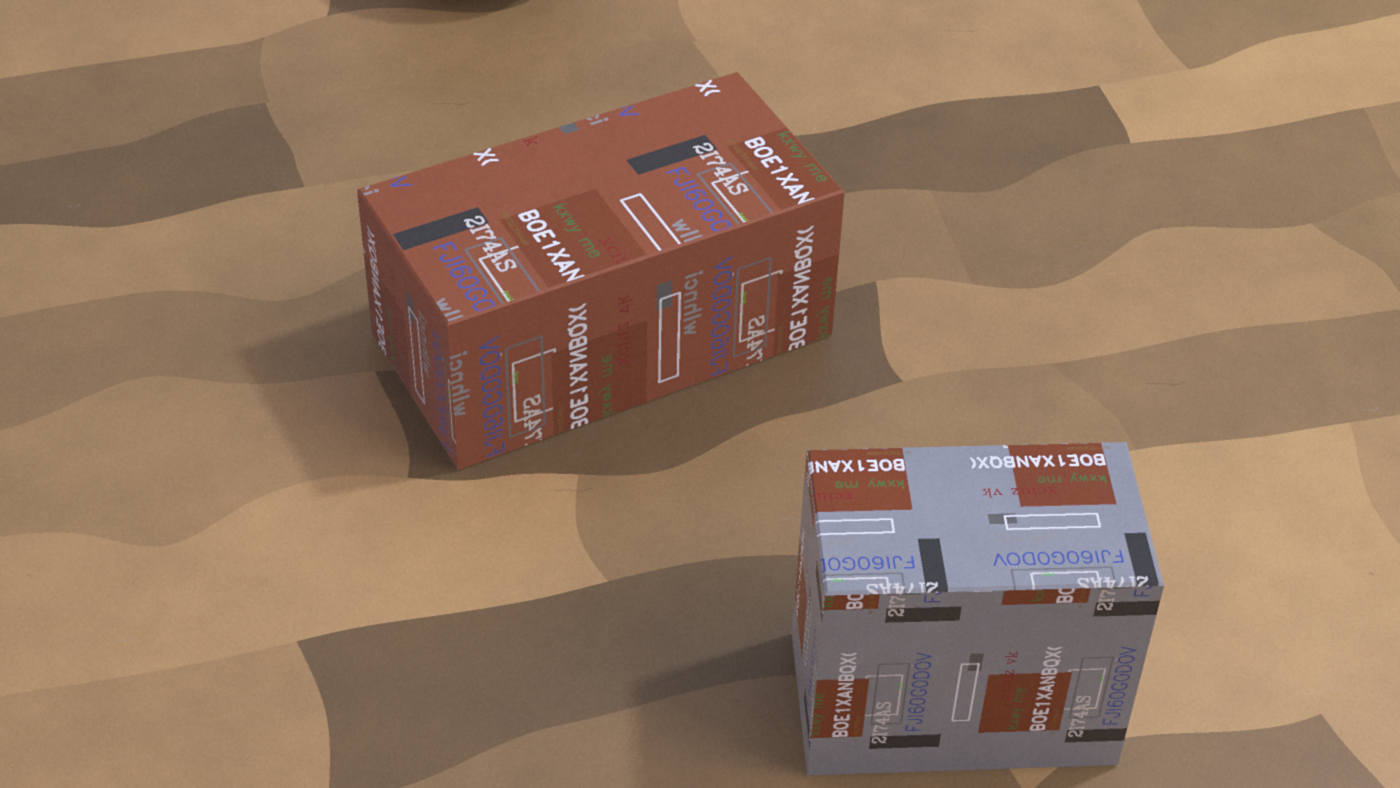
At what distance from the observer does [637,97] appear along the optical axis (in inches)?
34.09

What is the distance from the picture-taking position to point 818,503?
61.3 centimetres

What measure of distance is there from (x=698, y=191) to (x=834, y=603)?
0.598 ft

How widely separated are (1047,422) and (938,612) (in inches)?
6.52

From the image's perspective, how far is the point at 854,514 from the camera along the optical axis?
2.004 feet

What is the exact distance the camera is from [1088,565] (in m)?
0.600

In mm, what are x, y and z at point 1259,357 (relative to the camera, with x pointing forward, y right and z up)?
(774, 188, 12)

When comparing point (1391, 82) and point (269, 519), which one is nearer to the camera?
point (269, 519)

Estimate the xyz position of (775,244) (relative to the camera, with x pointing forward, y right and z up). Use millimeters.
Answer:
(731, 24, 48)

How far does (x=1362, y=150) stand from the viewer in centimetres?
85.4

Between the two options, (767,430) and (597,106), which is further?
(597,106)

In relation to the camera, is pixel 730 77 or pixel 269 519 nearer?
pixel 269 519

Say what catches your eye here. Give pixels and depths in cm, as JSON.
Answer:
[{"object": "box", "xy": [599, 265], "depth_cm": 70.2}]

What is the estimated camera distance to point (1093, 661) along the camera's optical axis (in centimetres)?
61.8

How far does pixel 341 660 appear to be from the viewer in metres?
0.673

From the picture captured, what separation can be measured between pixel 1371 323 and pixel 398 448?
33.3cm

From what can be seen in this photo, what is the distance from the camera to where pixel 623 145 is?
744 millimetres

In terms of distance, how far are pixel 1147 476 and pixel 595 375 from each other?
0.587ft
